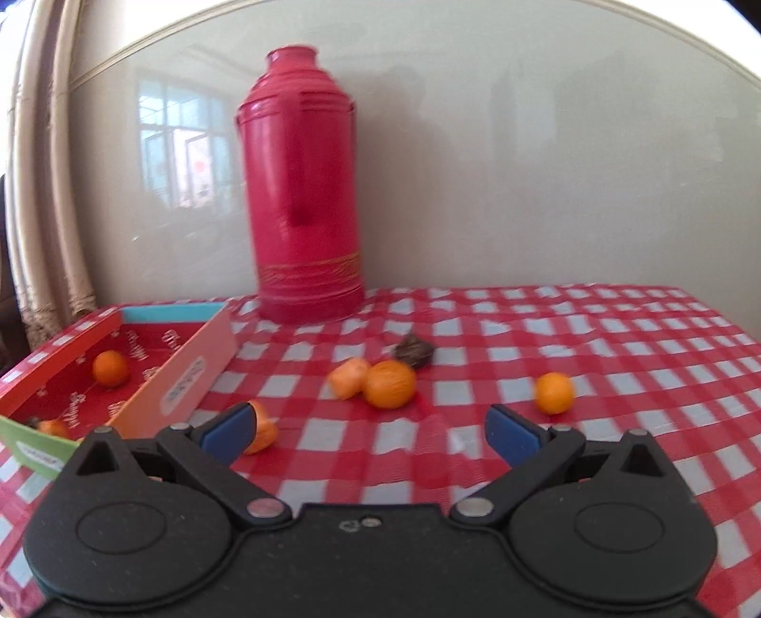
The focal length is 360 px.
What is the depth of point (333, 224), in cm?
40.3
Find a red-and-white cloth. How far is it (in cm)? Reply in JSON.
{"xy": [651, 359], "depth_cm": 28.8}
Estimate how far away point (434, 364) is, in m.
0.327
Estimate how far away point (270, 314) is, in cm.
43.7
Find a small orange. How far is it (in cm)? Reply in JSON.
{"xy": [389, 382], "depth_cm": 25.7}
